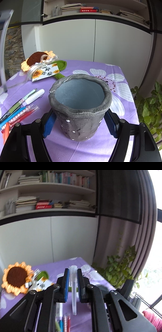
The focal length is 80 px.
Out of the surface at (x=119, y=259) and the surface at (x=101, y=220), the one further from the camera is the surface at (x=101, y=220).
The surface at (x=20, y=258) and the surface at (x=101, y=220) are 96 cm apart.
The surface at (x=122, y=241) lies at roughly 68 cm from the camera.
